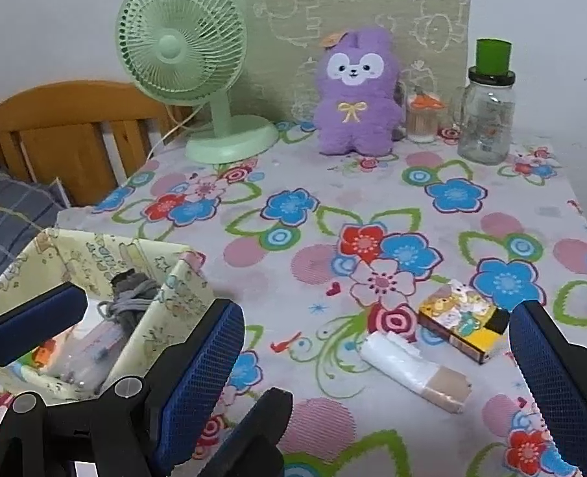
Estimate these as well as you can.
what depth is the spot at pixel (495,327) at approx. 29.7 centimeters
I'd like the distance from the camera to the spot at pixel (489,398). approx. 27.2 centimeters
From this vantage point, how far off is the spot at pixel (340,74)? approx. 59.5 centimeters
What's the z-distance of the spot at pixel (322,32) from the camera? approx. 65.1 centimeters
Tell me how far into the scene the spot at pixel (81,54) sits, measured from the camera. approx. 82.2 centimeters
